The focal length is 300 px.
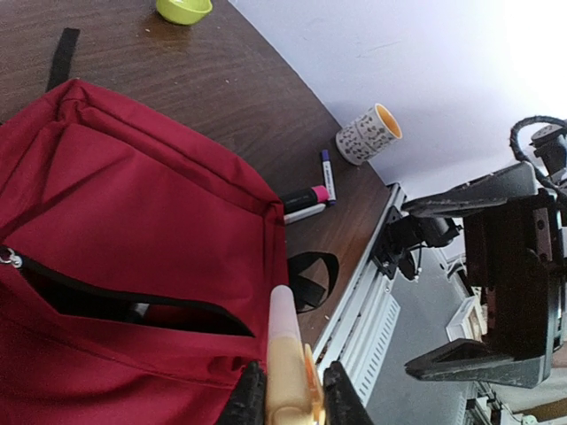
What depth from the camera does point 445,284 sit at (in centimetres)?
71.1

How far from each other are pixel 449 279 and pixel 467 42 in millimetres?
613

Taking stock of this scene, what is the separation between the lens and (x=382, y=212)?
62.6cm

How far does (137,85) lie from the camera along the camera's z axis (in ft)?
1.126

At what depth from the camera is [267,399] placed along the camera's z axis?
76mm

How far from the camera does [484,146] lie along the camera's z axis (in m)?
0.594

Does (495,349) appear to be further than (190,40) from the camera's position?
No

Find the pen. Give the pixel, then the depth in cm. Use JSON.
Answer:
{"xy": [286, 345], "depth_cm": 10.2}

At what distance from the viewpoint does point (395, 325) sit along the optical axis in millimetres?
490

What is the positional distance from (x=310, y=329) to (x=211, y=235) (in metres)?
0.186

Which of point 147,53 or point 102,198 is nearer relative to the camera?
point 102,198

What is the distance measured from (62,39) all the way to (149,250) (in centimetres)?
35.0

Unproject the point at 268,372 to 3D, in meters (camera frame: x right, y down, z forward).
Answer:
(-0.007, 0.048, 0.088)

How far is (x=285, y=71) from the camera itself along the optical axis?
2.056 feet

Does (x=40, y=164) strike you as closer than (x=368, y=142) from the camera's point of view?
Yes

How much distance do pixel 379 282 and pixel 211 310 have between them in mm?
384

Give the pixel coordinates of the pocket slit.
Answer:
(132, 306)

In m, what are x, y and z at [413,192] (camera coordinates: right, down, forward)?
(0.322, -0.077, 0.742)

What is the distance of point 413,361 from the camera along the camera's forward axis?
140mm

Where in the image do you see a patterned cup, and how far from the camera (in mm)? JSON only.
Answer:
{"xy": [368, 135], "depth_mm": 561}
